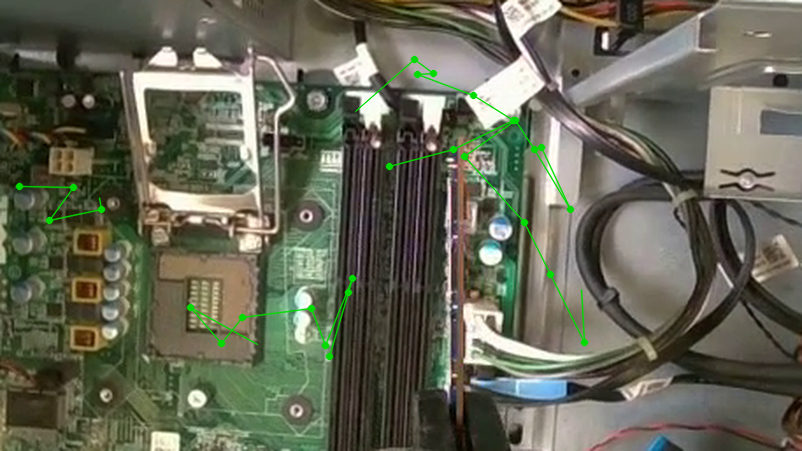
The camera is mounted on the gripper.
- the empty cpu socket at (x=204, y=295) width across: 1.6 inches
